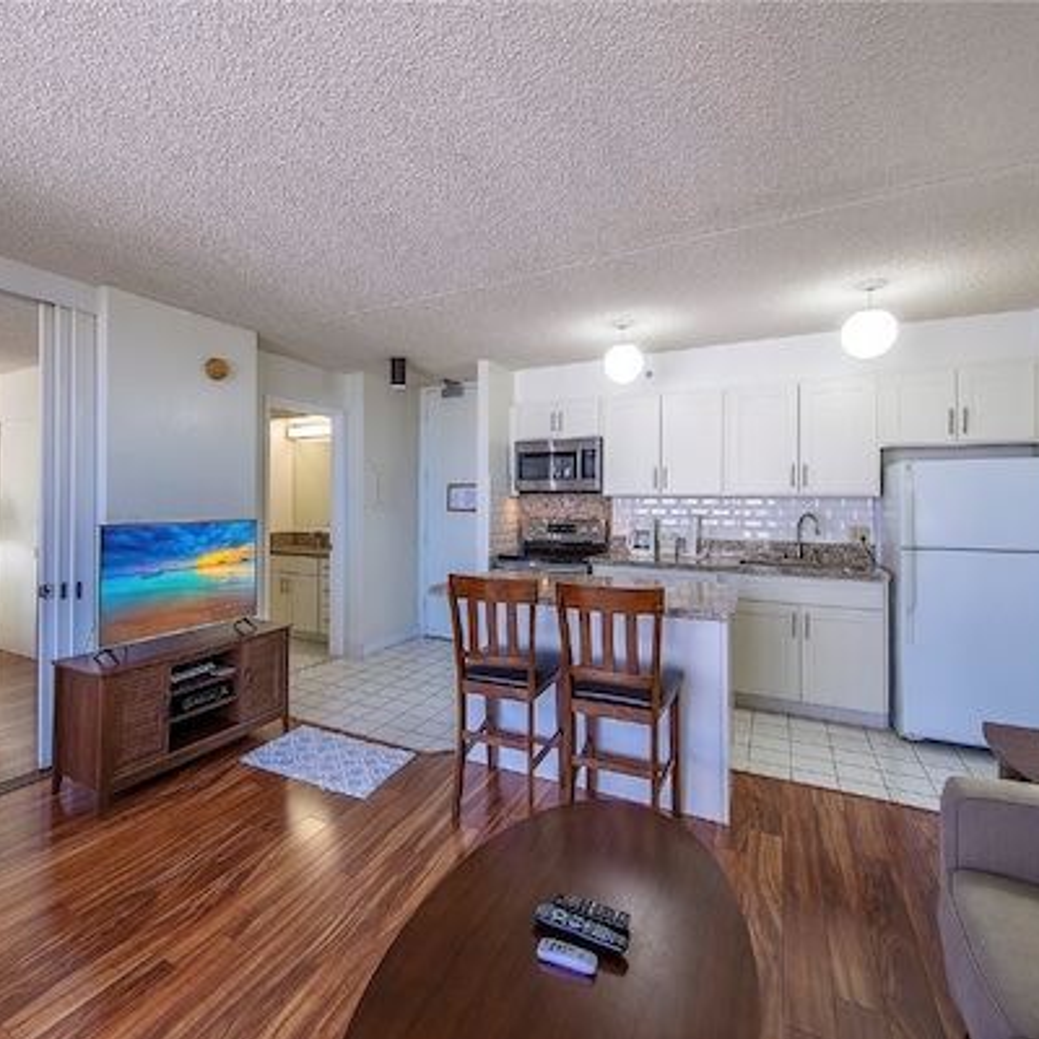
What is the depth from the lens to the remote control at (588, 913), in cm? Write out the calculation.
Edge pixels: (553, 897), (631, 929)
True size across the line of sight ≈ 18.3 cm
Size in the image = sqrt((631 - 553)^2 + (929 - 897)^2) = 84 px
Focal length ≈ 600 px
Depth = focal length * true size / size in the image = 600 * 18.3 / 84 = 130.7 cm
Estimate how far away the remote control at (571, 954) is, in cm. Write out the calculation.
Edge pixels: (536, 947), (598, 968)
True size across the line of sight ≈ 12.9 cm
Size in the image = sqrt((598 - 536)^2 + (968 - 947)^2) = 65 px
Depth = focal length * true size / size in the image = 600 * 12.9 / 65 = 119.1 cm
